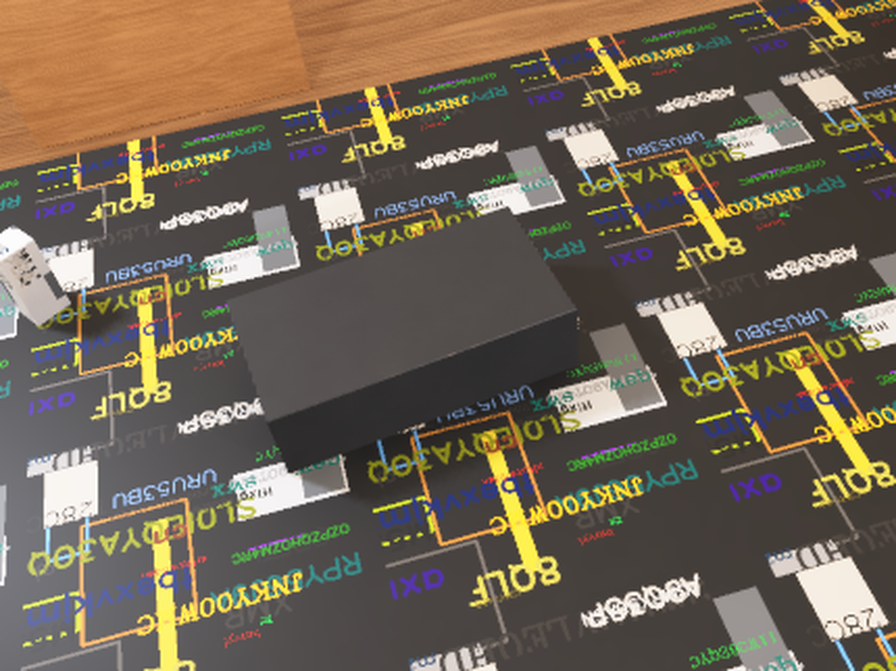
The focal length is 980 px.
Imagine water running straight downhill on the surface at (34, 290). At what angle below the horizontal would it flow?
90°.
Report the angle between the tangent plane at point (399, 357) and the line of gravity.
90°.
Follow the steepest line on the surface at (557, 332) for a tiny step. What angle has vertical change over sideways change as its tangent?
90°.
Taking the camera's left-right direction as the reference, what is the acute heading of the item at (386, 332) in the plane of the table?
21°.
